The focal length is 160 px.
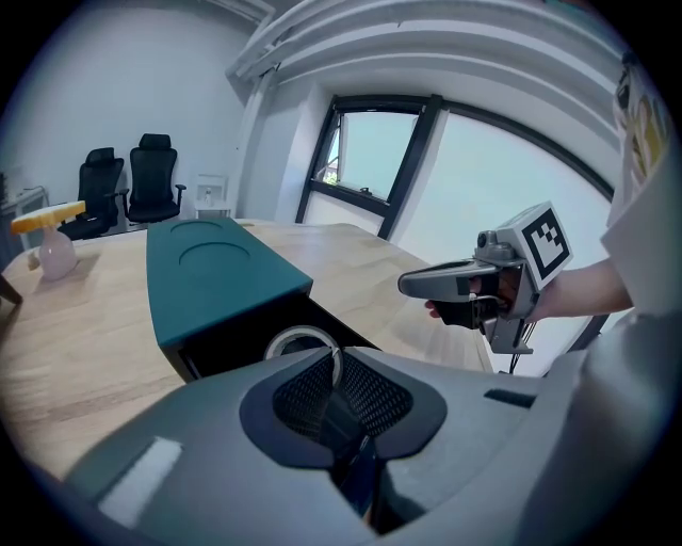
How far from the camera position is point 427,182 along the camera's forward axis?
951 mm

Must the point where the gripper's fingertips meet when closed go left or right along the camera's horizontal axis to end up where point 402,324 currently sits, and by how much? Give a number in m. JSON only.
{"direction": "right", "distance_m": 0.106}

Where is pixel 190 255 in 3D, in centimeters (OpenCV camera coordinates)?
(-17.1, -1.7, 14.5)

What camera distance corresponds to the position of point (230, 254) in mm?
175

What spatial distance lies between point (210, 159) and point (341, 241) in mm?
2154

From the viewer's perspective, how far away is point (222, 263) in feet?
0.505

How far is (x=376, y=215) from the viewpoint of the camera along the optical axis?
1212 millimetres

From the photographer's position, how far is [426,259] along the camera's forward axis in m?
1.080

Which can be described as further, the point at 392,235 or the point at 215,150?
the point at 215,150

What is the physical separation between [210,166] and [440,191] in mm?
2442

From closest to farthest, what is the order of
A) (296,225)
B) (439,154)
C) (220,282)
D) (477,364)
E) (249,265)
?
(220,282) < (249,265) < (477,364) < (296,225) < (439,154)

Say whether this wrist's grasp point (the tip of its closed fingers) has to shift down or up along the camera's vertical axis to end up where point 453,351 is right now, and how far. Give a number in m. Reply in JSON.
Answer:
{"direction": "down", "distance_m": 0.097}

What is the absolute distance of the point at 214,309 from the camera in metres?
0.104

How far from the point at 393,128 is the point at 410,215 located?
77.5 cm

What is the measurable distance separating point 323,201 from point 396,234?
787mm

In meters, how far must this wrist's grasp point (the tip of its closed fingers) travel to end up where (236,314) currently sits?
0.091

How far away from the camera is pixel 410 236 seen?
111.2 centimetres

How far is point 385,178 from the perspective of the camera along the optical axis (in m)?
1.291

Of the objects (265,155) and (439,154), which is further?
(265,155)

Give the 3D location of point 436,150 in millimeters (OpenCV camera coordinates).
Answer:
(661, -813, 850)

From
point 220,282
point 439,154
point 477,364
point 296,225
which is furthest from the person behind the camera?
point 439,154

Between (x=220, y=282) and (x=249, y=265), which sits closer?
(x=220, y=282)

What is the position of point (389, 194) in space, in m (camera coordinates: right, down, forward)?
(0.356, -0.538, 1.059)

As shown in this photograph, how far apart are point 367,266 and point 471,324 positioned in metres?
0.322

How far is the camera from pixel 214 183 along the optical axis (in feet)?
5.115

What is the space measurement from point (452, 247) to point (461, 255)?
83 millimetres

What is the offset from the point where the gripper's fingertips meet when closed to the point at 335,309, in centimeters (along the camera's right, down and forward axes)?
(-1.5, 1.2, 14.7)
